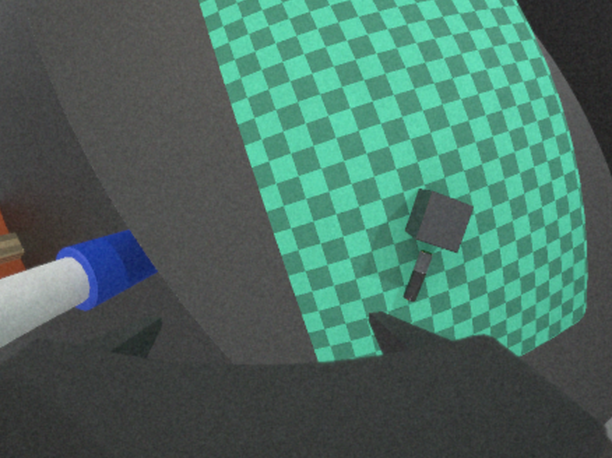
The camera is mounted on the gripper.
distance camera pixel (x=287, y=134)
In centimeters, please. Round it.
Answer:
27
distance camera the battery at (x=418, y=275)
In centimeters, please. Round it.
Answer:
27
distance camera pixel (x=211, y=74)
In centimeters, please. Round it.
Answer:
27
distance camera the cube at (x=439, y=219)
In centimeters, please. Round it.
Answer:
24
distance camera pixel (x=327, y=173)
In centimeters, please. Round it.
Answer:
28
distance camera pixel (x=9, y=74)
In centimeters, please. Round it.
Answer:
118
